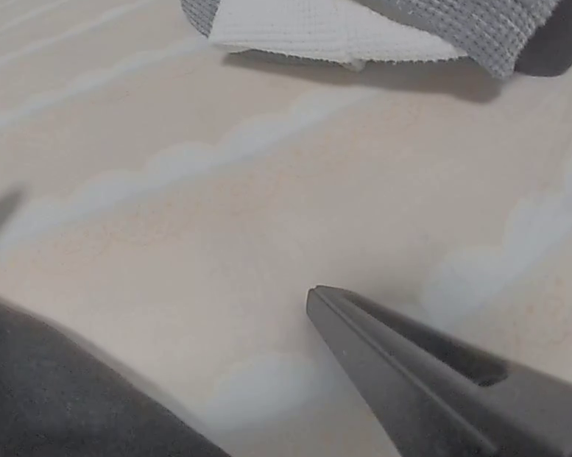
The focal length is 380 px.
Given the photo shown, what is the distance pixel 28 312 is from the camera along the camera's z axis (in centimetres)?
9.7

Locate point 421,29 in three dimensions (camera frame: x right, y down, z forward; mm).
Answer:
(46, -57, 114)

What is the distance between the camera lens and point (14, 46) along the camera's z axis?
0.190 meters

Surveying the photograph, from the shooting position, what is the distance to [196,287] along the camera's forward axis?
103 mm

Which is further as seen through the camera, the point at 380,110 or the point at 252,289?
the point at 380,110

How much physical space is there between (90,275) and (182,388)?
43 mm

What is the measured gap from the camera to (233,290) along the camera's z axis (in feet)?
0.337

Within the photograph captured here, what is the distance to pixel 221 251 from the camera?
10.9 cm

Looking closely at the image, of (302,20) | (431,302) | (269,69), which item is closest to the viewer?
(431,302)

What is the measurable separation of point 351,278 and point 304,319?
0.016 metres

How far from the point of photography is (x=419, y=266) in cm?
10.6

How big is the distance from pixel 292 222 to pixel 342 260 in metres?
0.017

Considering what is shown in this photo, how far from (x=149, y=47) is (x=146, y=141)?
70 mm

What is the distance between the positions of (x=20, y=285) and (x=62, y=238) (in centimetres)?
2.0

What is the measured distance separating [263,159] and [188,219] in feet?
0.104

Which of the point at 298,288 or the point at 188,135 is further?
the point at 188,135

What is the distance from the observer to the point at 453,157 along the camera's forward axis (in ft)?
0.402

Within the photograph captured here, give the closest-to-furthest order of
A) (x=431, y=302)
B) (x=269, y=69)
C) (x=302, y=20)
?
(x=431, y=302), (x=302, y=20), (x=269, y=69)

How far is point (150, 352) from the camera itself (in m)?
0.093

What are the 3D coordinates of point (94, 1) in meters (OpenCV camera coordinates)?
(-0.127, -0.160, 0.214)

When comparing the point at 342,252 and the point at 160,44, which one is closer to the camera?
the point at 342,252

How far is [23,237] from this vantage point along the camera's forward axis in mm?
110

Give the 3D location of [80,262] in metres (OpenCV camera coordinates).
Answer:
(-0.060, 0.013, 0.106)
